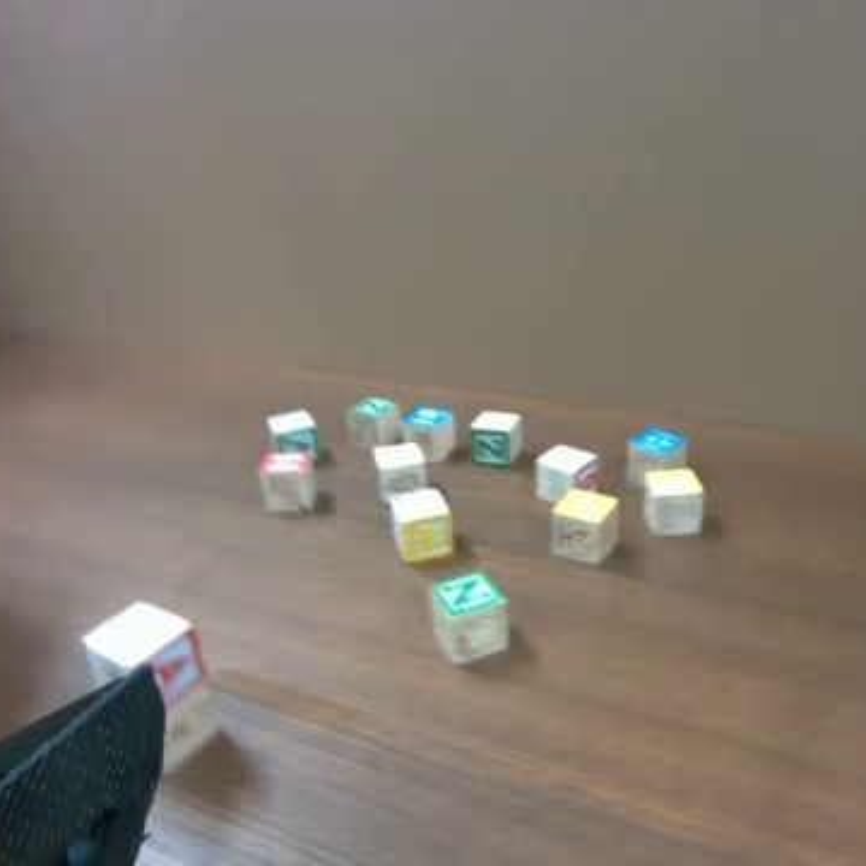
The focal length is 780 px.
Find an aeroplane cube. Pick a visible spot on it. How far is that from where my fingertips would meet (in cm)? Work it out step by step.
Where the fingertips would meet: pixel (539, 717), depth ≈ 9.5 cm
Aeroplane cube: pixel (145, 636), depth ≈ 31.2 cm
Ahead = object depth − fingertip depth = 31.2 − 9.5 = 21.7 cm
Right of the fingertips ≈ -15.9 cm
Down from the fingertips ≈ 4.8 cm
Distance = √(ahead² + right² + down²) = √(21.7² + (-15.9)² + 4.8²) = 27.3 cm
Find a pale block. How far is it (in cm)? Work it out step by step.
Location: (422, 515)
Edge pixels: (416, 491), (428, 559)
Size in the image = √((428 − 416)² + (559 − 491)²) = 69 px
Real size ≈ 4.1 cm
Distance = focal length × real size ÷ size in the image = 780 × 4.1 ÷ 69 = 46.3 cm
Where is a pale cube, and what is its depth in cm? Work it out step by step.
Location: (583, 537)
Edge pixels: (584, 491), (584, 561)
Size in the image = 561 − 491 = 70 px
Real size ≈ 4.1 cm
Distance = focal length × real size ÷ size in the image = 780 × 4.1 ÷ 70 = 45.7 cm
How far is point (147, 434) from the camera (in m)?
0.64
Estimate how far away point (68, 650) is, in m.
0.40
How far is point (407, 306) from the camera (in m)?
0.71
